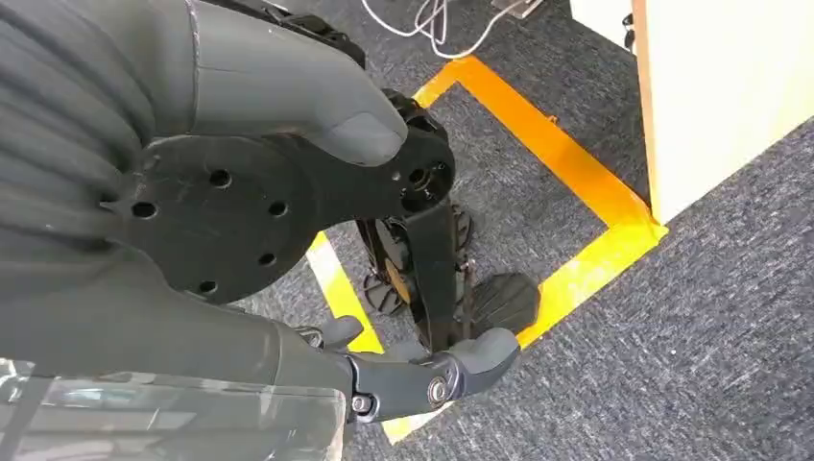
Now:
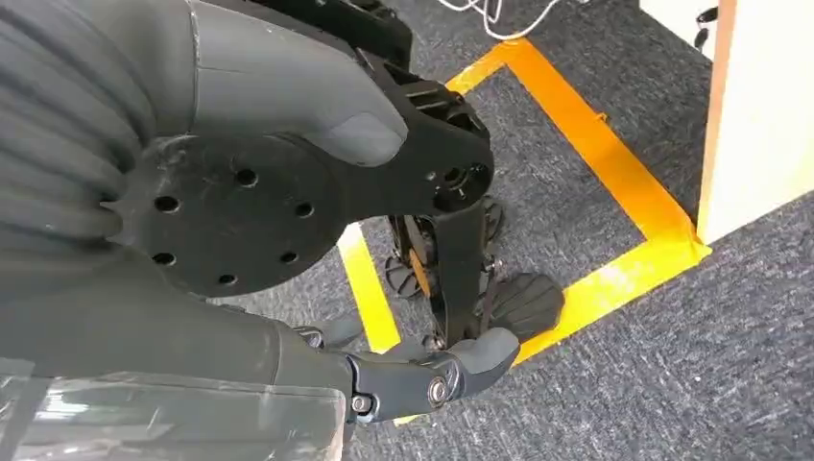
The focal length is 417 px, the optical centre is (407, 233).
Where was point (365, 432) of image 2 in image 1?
[361, 455]
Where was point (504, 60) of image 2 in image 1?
[455, 77]
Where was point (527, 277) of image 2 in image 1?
[502, 277]
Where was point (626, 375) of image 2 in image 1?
[607, 358]
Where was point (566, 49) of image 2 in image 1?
[512, 61]
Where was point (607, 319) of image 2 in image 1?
[582, 307]
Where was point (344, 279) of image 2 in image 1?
[323, 306]
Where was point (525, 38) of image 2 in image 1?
[472, 56]
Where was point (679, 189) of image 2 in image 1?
[631, 177]
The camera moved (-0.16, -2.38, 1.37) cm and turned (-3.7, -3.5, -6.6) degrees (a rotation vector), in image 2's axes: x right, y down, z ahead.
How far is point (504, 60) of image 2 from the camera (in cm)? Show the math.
In image 1: (455, 77)
Lens distortion: small
Without the rotation = (455, 77) rotated by (3.7, 3.5, 6.6) degrees = (503, 52)
Shift in y = 52 - 60 = -8 px, too small to triangulate
Depth: about 103.0 cm
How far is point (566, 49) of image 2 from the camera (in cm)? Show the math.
In image 1: (512, 61)
Lens distortion: small
Without the rotation = (512, 61) rotated by (3.7, 3.5, 6.6) degrees = (565, 40)
Shift in y = 40 - 49 = -9 px, too small to triangulate
Depth: about 95.1 cm
